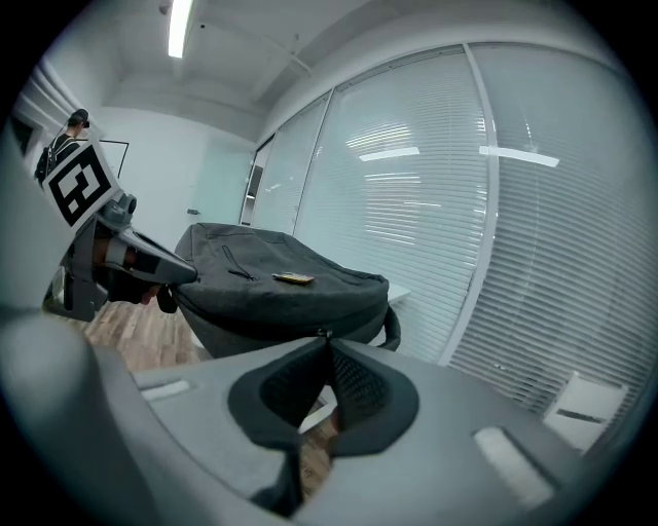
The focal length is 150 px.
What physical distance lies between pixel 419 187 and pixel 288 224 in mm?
957

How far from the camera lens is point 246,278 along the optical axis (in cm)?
20.9

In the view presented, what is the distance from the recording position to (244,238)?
1.141ft

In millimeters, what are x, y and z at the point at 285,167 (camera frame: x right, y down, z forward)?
(-451, -950, 1380)

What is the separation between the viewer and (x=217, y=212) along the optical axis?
7.496 feet

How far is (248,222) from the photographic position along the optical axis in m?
2.504

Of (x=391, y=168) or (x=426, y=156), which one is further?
(x=391, y=168)

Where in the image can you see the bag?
[268, 292]

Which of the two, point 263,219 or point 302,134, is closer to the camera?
point 302,134

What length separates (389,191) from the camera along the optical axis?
25.56 inches

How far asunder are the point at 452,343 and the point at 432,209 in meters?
0.501

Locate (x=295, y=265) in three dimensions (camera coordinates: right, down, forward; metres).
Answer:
(-0.083, 0.007, 0.365)

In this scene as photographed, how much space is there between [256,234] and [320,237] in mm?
560

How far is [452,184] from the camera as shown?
0.461 metres

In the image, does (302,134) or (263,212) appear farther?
(263,212)

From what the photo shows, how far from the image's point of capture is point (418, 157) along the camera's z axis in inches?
21.58

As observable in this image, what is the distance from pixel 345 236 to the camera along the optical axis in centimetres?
80.9

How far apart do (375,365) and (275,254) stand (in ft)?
1.125
